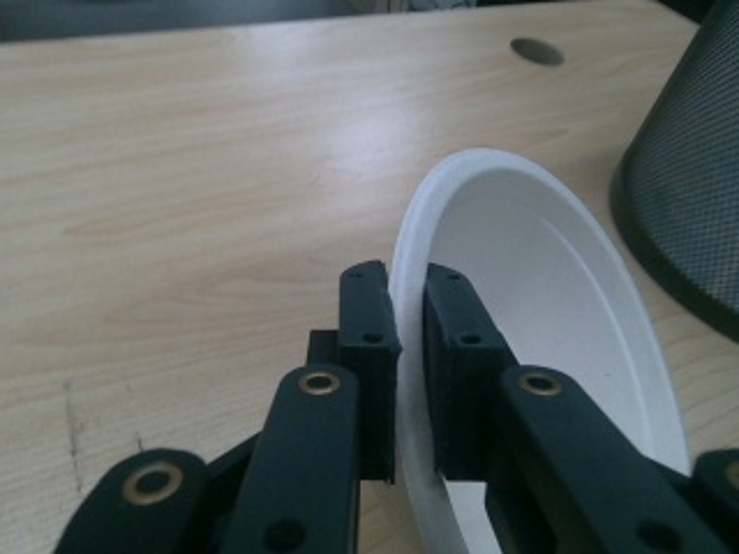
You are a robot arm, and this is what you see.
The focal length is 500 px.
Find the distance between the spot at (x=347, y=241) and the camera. 0.264 m
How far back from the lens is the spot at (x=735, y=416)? 0.238 m
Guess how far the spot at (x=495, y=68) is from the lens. 0.418 m
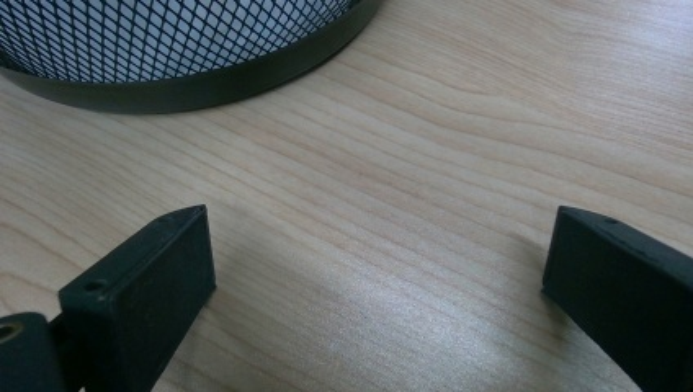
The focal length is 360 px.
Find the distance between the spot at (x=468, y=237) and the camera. 0.116 m
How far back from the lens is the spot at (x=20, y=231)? 0.120 m
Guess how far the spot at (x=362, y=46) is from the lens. 0.157 m
